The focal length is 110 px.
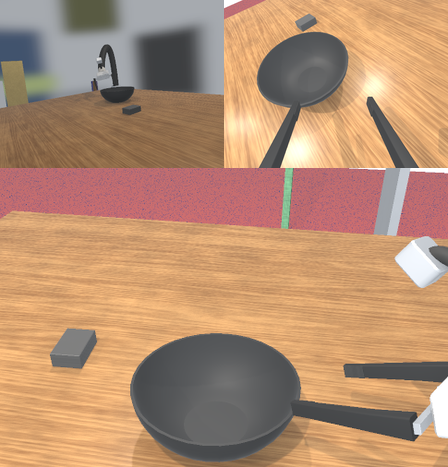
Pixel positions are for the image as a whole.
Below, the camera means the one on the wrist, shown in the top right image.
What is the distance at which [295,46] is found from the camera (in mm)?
283

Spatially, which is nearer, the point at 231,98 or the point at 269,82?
the point at 269,82

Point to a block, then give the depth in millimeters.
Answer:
(306, 22), 376 millimeters

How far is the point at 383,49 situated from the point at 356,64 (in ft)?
0.281

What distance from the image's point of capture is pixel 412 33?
12.18 inches

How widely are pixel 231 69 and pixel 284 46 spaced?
8.64 inches

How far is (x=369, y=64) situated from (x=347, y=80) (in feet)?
0.238

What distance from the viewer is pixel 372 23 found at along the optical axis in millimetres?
357

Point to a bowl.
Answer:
[303, 69]

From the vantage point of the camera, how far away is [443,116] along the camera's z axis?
19.8 cm

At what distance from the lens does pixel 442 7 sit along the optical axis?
348 millimetres

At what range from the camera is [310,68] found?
11.61 inches

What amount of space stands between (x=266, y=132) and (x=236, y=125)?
0.083 metres

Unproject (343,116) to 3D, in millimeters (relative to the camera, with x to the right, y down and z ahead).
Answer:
(16, 67, 224)

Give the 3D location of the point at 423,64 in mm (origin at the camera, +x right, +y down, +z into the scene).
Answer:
(205, -44, 256)

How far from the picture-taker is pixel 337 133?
209 mm

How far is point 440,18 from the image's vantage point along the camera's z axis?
32.4cm

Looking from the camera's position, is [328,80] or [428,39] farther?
[428,39]
